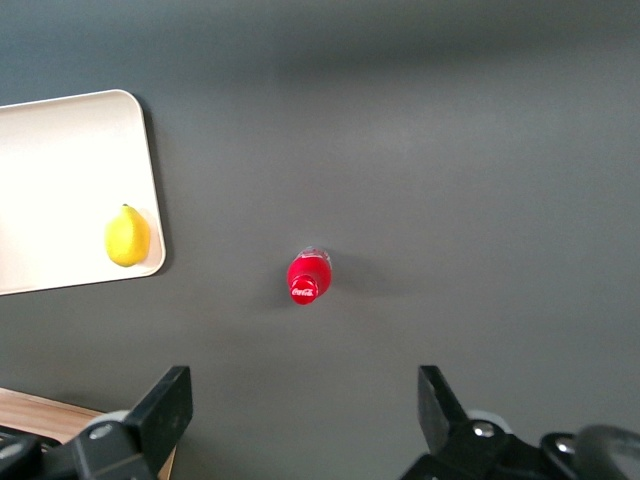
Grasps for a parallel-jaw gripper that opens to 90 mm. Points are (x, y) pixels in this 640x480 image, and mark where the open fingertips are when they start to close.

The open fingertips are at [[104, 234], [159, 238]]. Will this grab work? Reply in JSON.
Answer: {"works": true}

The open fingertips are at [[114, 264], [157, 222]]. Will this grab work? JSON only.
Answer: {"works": true}

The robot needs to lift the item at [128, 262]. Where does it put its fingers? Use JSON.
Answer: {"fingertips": [[101, 234], [162, 239]]}

